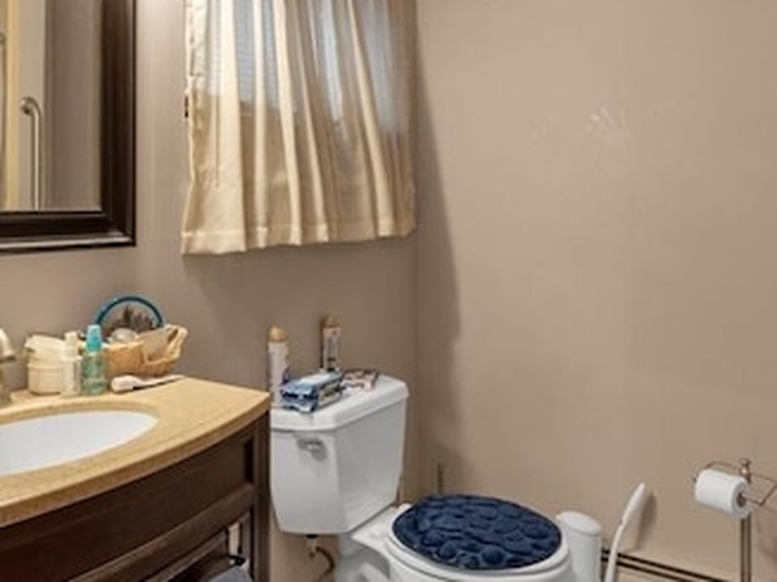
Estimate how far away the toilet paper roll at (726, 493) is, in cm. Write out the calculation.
Edge pixels: (693, 487), (751, 504)
Actual size ~ 16.3 cm
Size in the image = sqrt((751 - 693)**2 + (504 - 487)**2) = 60 px
Focal length ~ 720 px
Depth = focal length * actual size / size in the image = 720 * 16.3 / 60 = 195.6 cm
